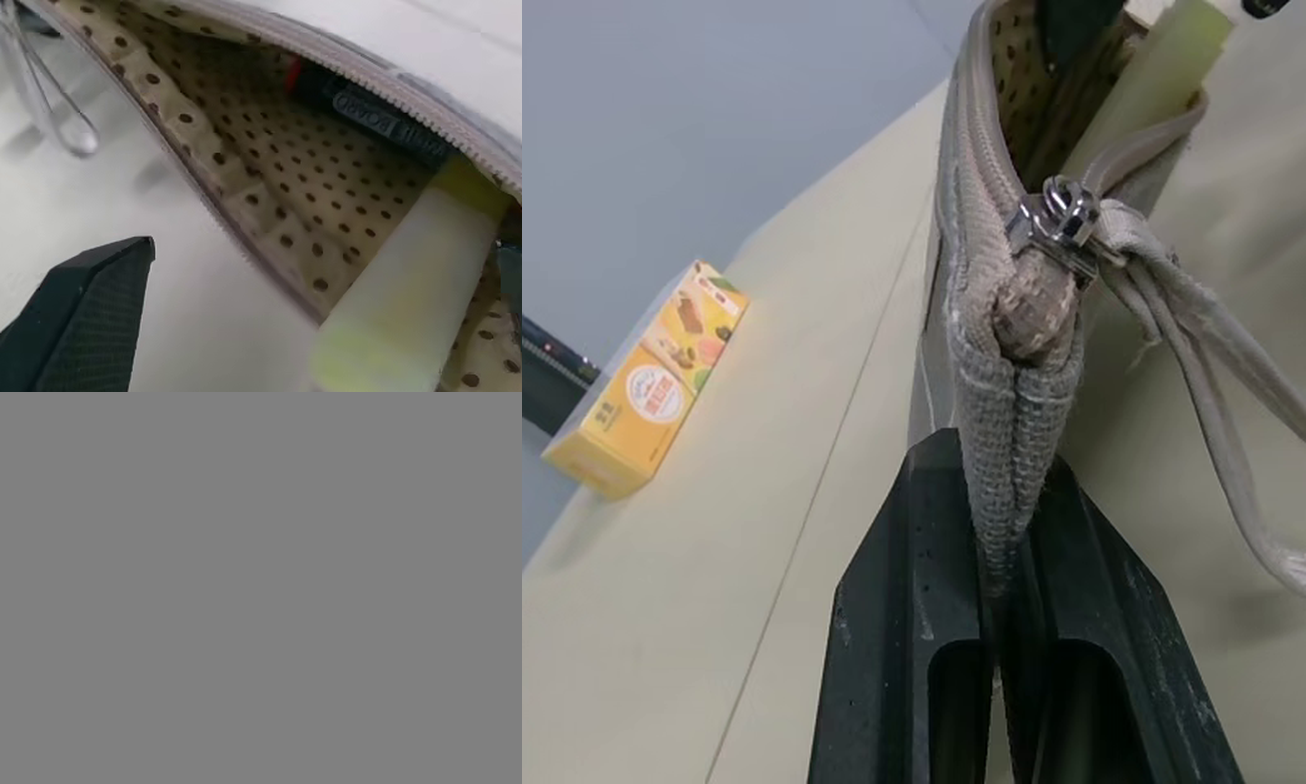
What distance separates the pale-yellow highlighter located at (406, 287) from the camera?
Around 10.5 centimetres.

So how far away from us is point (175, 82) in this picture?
Around 12.9 centimetres.

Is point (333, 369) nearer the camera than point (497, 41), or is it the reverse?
Point (333, 369).

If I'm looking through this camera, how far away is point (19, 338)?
Around 6.3 centimetres.

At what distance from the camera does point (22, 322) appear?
Around 6.5 centimetres.

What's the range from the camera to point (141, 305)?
Around 9.7 centimetres.

